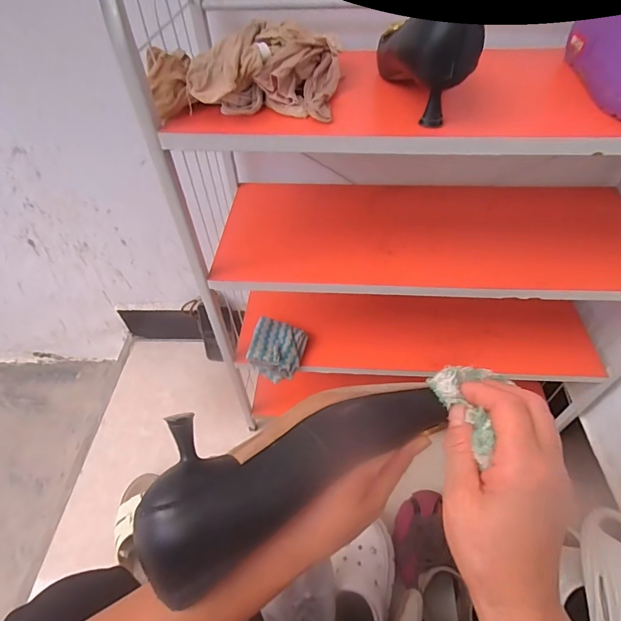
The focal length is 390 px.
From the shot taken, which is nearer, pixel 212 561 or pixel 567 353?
pixel 212 561

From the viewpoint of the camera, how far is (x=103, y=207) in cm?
74.1

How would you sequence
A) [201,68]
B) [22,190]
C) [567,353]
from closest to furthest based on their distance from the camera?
[201,68], [567,353], [22,190]

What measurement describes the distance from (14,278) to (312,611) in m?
0.921

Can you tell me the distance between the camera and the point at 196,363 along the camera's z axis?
944mm

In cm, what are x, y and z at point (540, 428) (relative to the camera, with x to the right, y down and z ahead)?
(13.8, 7.1, 23.6)

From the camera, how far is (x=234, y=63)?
359mm

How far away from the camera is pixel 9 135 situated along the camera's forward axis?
65.0cm

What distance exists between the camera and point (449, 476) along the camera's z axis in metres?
0.240

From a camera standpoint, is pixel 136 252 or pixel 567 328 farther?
pixel 136 252

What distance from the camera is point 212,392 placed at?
0.916 metres

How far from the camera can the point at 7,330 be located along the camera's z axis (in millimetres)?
1106

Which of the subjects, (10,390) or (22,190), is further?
(10,390)

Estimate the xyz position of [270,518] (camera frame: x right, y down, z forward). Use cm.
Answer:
(-2.4, 12.5, 23.5)

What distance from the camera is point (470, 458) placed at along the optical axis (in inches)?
9.44

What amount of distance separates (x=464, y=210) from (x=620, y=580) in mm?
535

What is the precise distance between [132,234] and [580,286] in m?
0.777

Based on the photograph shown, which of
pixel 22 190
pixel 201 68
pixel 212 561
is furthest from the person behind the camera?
pixel 22 190

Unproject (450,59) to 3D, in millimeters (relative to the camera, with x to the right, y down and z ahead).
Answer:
(108, -193, 301)

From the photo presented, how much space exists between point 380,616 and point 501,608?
18.63 inches

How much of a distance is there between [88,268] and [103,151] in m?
0.275

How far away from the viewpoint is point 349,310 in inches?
27.60

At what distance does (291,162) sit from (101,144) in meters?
0.345
